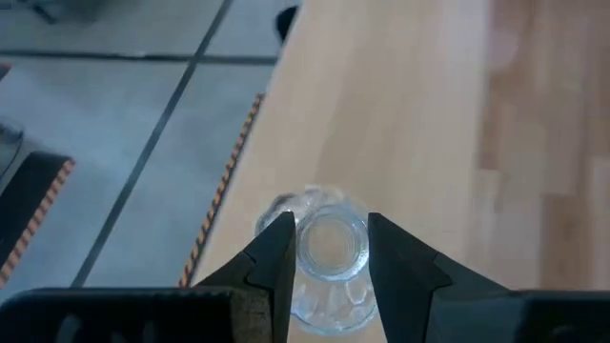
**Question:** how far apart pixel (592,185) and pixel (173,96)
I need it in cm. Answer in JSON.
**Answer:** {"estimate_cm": 200.5}

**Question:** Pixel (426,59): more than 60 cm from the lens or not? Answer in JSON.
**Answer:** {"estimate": false}

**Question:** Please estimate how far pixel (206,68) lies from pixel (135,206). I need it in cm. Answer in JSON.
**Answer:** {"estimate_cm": 93.3}

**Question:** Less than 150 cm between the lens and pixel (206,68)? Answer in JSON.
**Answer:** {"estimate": false}

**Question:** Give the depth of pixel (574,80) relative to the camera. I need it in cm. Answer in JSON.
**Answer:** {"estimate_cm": 37.6}

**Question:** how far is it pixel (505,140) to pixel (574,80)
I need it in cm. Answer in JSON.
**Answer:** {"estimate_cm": 11.7}

